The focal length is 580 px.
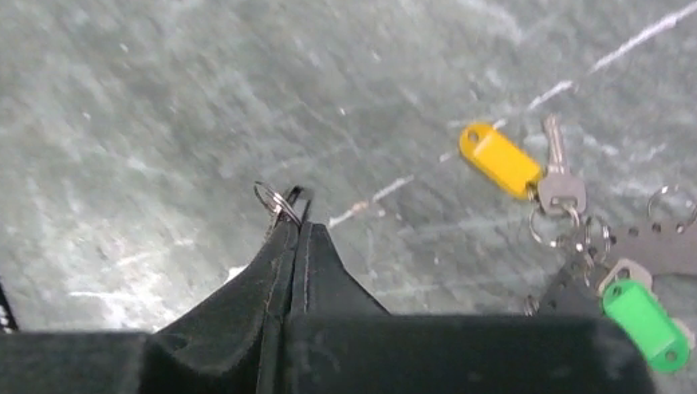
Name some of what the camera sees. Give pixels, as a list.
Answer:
- small split ring (276,200)

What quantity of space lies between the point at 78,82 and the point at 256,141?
11.1 cm

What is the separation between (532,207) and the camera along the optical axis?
30.1 centimetres

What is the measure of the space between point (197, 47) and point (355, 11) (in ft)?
0.301

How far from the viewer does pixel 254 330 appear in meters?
0.080

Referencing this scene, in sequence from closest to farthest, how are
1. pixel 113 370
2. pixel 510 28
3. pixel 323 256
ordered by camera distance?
pixel 113 370 < pixel 323 256 < pixel 510 28

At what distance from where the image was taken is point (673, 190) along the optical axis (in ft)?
0.982

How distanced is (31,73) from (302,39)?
15.8 cm

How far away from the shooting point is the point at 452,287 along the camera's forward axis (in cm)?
29.5

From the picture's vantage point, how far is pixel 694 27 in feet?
1.030

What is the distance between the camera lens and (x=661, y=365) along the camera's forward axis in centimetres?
28.3

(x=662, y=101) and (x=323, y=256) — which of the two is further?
(x=662, y=101)

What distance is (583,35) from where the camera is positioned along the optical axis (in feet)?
1.035

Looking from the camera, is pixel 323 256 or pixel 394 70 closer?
pixel 323 256

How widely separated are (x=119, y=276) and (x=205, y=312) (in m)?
0.236

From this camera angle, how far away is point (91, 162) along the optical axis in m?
0.313

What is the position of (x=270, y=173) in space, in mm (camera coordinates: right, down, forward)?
(-42, -13, 309)

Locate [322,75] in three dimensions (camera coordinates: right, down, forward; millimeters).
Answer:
(-15, -67, 317)
